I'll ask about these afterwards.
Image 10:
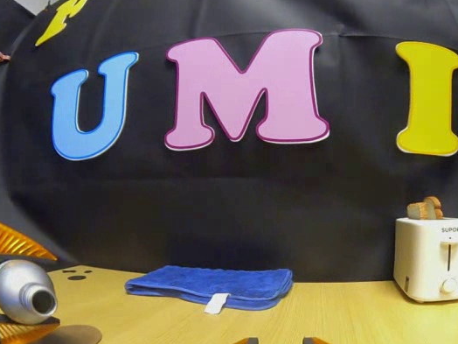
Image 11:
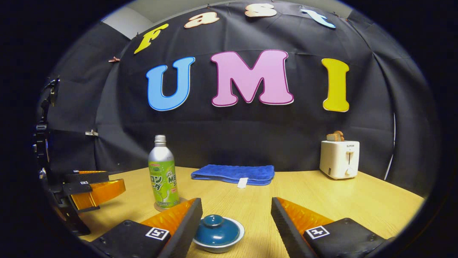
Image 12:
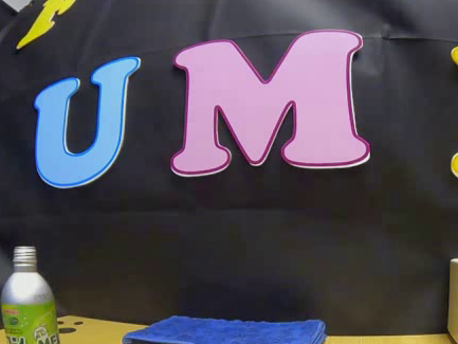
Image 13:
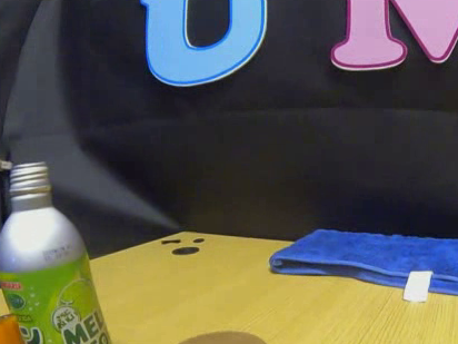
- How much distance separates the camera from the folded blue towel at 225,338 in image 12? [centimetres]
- The camera is 54.7 centimetres from the folded blue towel at 225,338 in image 12.
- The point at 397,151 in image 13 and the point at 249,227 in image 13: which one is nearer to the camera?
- The nearer one is the point at 397,151 in image 13.
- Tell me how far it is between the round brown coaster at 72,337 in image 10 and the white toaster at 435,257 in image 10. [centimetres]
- Estimated: 61.3 centimetres.
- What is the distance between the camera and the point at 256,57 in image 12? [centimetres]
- That's 66.3 centimetres.
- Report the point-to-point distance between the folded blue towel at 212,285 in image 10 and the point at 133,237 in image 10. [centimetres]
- Around 30.0 centimetres, point to point.
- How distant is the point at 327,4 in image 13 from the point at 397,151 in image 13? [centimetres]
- Best guess: 32.9 centimetres.
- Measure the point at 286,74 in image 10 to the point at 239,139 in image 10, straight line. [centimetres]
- The distance is about 20.0 centimetres.
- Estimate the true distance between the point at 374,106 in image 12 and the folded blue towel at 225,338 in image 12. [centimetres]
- Straight line: 56.0 centimetres.
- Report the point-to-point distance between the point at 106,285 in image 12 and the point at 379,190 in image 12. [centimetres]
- 66.0 centimetres
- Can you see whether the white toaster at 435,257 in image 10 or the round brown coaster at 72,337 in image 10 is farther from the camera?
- The white toaster is further away.
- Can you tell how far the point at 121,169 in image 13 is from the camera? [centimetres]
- The depth is 93.8 centimetres.
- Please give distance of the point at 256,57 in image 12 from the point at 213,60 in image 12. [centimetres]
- Roughly 8.8 centimetres.
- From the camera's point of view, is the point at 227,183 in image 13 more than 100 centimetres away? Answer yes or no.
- No.
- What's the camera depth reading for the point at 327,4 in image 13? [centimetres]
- Maybe 55.4 centimetres.
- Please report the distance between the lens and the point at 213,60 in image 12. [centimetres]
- 68.8 centimetres from the camera.
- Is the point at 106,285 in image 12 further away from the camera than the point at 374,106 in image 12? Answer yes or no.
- Yes.
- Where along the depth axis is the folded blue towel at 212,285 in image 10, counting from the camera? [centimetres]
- Approximately 56.1 centimetres.
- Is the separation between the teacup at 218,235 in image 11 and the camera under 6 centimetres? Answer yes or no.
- No.
